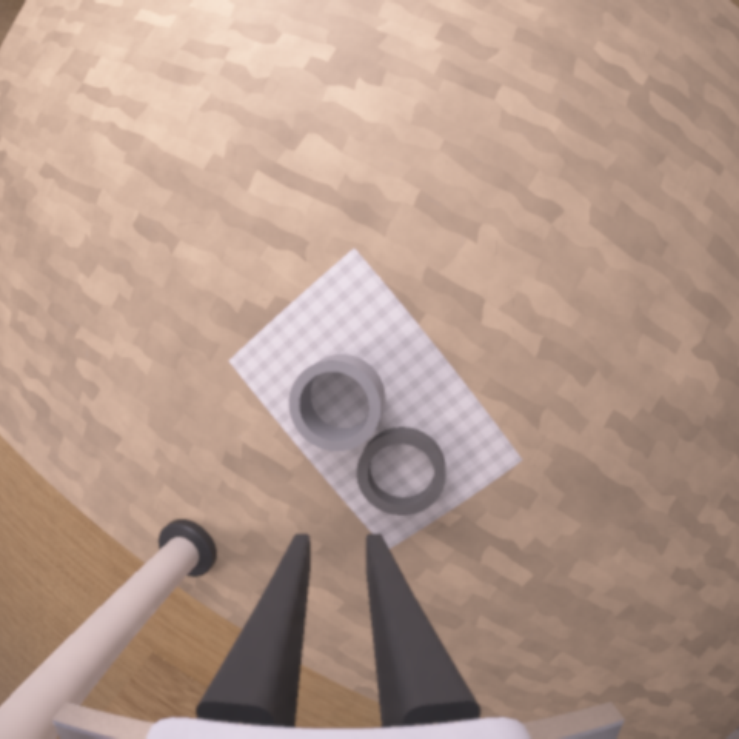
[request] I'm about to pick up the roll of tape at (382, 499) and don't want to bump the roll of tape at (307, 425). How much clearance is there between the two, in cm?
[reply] approx. 0.9 centimetres
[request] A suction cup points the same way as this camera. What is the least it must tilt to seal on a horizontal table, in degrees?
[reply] approx. 13°
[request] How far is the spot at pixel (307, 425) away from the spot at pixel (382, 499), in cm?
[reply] approx. 12.5 centimetres
